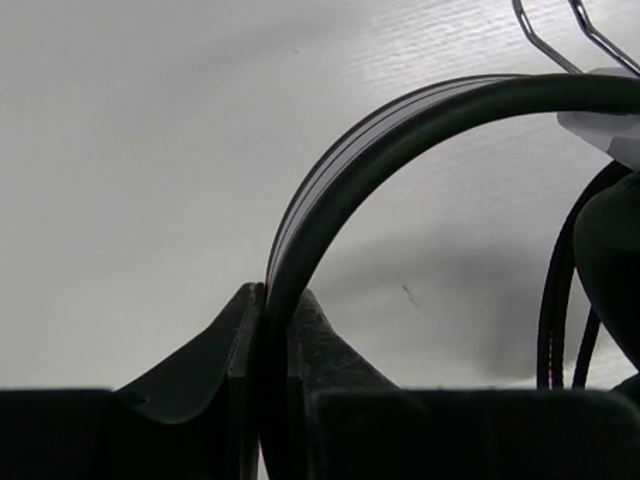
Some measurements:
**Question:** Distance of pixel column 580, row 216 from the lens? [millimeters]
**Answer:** 164 mm

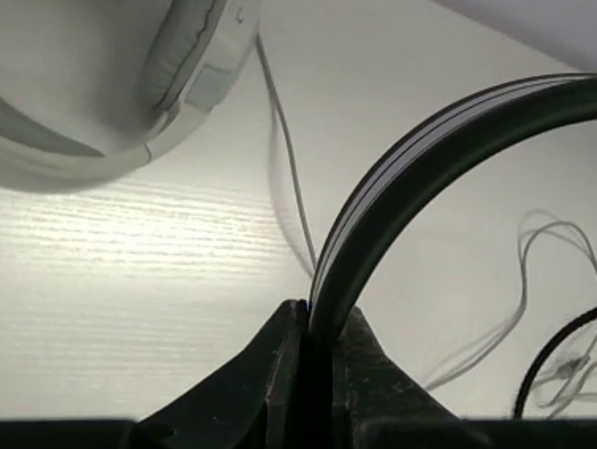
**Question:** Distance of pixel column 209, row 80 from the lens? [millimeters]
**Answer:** 373 mm

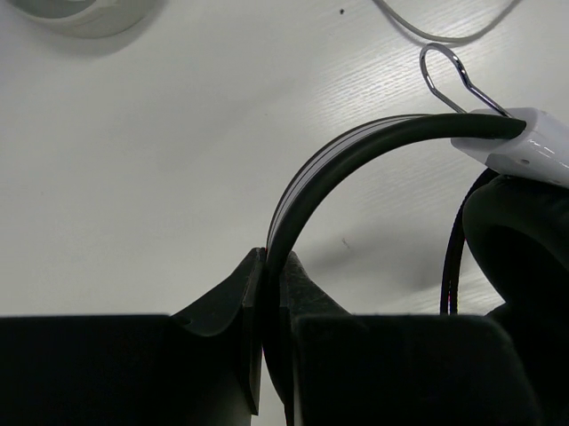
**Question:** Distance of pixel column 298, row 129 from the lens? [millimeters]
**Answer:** 318 mm

